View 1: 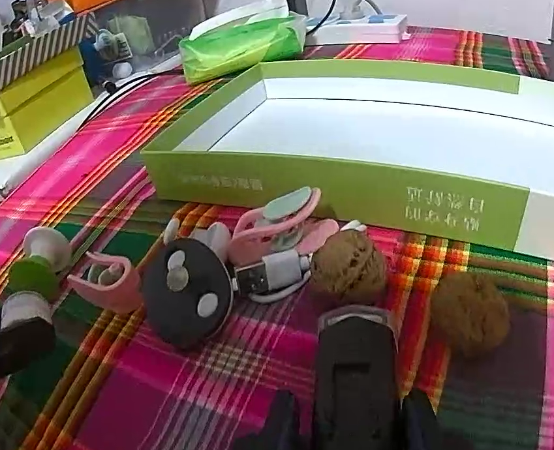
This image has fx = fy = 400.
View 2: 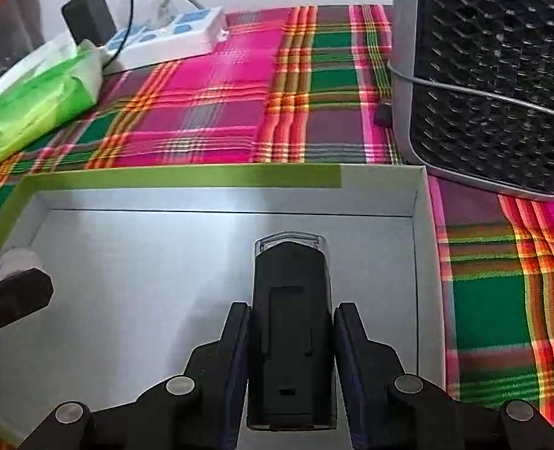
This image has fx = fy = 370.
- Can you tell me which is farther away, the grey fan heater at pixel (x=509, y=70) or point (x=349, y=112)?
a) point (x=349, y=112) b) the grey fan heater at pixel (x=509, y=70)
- a) point (x=349, y=112)
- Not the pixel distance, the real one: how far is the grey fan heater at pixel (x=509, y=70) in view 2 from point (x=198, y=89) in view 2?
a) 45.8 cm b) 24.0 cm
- b) 24.0 cm
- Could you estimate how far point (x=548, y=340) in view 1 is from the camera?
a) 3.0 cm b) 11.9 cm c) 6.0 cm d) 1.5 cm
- b) 11.9 cm
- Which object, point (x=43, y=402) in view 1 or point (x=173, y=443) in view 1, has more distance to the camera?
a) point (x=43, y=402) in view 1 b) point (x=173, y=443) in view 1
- a) point (x=43, y=402) in view 1
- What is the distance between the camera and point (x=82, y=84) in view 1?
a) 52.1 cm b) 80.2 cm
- a) 52.1 cm
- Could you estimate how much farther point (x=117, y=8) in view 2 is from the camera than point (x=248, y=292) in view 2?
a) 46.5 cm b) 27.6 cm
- b) 27.6 cm
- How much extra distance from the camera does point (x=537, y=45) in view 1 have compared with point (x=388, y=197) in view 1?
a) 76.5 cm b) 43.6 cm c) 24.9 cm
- c) 24.9 cm
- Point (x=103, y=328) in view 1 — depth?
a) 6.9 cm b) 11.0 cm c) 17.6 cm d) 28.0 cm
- c) 17.6 cm
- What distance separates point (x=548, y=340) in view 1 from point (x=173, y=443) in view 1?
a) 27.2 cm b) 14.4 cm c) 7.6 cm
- b) 14.4 cm
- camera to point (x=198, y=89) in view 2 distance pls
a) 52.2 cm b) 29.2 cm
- b) 29.2 cm
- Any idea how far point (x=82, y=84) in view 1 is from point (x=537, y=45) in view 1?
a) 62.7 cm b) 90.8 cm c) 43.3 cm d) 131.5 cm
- a) 62.7 cm
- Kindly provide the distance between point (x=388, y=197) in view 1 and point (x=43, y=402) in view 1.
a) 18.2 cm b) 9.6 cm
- a) 18.2 cm
